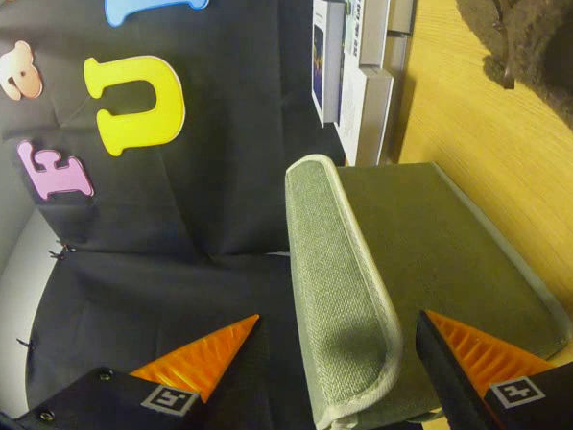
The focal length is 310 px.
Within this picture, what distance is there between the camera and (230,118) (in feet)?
2.676

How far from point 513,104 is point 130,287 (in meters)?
1.198

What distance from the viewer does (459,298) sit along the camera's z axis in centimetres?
17.5

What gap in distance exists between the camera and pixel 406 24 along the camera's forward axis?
29.4cm

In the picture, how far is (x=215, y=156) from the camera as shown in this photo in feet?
2.953

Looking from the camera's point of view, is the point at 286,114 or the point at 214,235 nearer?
the point at 286,114

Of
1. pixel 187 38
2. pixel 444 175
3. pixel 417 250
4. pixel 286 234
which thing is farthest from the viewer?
pixel 286 234

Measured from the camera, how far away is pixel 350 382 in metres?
0.126

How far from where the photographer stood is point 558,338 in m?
0.137

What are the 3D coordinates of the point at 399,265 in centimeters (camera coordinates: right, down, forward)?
(7.6, 4.0, 20.2)

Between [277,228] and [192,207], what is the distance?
0.306 metres

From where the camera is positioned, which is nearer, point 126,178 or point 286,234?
point 126,178

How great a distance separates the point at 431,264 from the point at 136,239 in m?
1.176

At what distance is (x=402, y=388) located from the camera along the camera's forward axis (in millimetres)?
130

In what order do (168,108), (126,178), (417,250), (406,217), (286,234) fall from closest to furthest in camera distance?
(417,250), (406,217), (168,108), (126,178), (286,234)

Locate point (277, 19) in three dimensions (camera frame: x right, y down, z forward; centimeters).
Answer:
(-4.3, -53.1, 61.9)

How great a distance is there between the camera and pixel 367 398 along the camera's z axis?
117 mm

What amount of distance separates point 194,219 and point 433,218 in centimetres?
94.1

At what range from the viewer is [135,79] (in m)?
0.720

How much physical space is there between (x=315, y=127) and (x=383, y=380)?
797mm

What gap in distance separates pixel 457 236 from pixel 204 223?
961 mm

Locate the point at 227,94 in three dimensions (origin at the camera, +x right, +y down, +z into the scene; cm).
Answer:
(-16.5, -35.6, 76.5)

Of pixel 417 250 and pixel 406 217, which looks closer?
pixel 417 250
